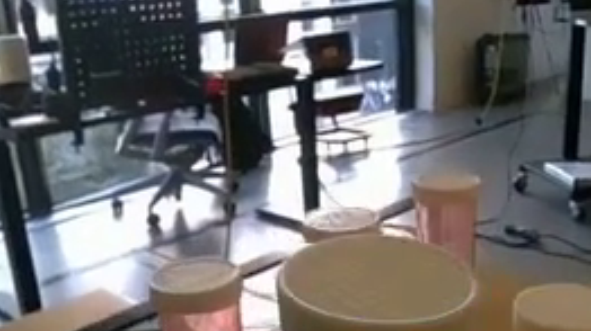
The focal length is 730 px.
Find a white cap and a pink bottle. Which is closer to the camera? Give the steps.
White cap: pixel (375, 289), depth ≈ 9.2 cm
Pink bottle: pixel (195, 287), depth ≈ 20.3 cm
Compare the depths: 9.2 < 20.3
Answer: white cap
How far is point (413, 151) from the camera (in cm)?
424.6
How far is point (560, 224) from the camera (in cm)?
313.9
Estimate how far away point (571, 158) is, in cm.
358.7
